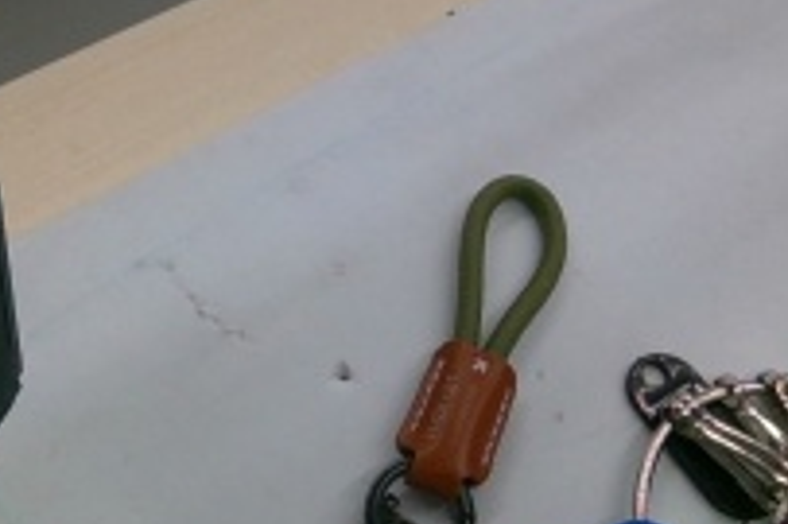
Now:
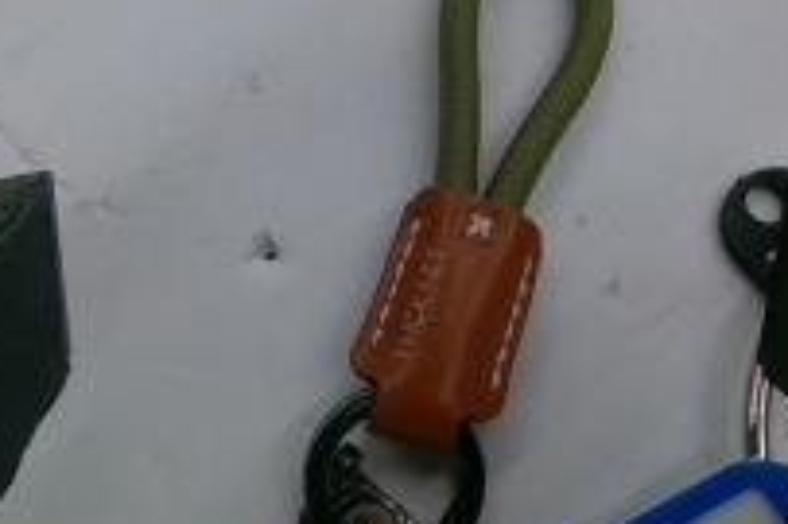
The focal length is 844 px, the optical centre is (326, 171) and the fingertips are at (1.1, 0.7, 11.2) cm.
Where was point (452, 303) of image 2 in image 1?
[463, 409]
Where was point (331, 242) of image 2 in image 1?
[385, 372]
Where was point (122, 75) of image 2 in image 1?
[256, 255]
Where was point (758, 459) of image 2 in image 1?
[641, 519]
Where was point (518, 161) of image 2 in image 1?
[504, 331]
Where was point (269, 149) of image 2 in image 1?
[348, 311]
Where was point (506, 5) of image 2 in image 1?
[500, 238]
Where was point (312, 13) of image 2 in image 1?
[379, 229]
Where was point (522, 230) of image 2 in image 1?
[505, 372]
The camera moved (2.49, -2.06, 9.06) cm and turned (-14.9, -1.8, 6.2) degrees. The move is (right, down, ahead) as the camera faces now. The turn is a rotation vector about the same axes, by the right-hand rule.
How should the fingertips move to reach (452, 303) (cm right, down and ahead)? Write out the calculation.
Same point in image 1: (463, 409)
Lens distortion: small
Without the rotation = (463, 409) rotated by (14.9, 1.8, -6.2) degrees = (498, 168)
Shift in y = 168 - 303 = -135 px
Pixels from centre = 168 - 171 = -3 px
Depth = (focal length * move down - pixels from centre * move ahead) / shift = (844 * (-2.06) - (-3) * 9.06) / (-135) = (-1738.64 - (-27.18)) / (-135) = -1711.46 / (-135) = 12.7 cm
Right of the camera = (x - centre x) * depth / focal length = (452 - 326) * 12.7 / 844 = 1.9 cm
Down from the camera = (y - centre y) * depth / focal length = (303 - 171) * 12.7 / 844 = 2.0 cm
From the fingertips = (right, down, depth) - fingertips = (1.9, 2.0, 12.7) - (1.1, 0.7, 11.2) = (0.8, 1.3, 1.5) cm
Would the fingertips close on that exact spot? maybe
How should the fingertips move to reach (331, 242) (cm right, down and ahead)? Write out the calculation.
Same point in image 1: (385, 372)
Lens distortion: small
Without the rotation = (385, 372) rotated by (14.9, 1.8, -6.2) degrees = (419, 141)
Shift in y = 141 - 242 = -101 px
Pixels from centre = 141 - 171 = -30 px
Depth = (focal length * move down - pixels from centre * move ahead) / shift = (844 * (-2.06) - (-30) * 9.06) / (-101) = (-1738.64 - (-271.8)) / (-101) = -1466.84 / (-101) = 14.5 cm
Right of the camera = (x - centre x) * depth / focal length = (331 - 326) * 14.5 / 844 = 0.1 cm
Down from the camera = (y - centre y) * depth / focal length = (242 - 171) * 14.5 / 844 = 1.2 cm
From the fingertips = (right, down, depth) - fingertips = (0.1, 1.2, 14.5) - (1.1, 0.7, 11.2) = (-1.0, 0.5, 3.3) cm
Would the fingertips close on that exact spot? no
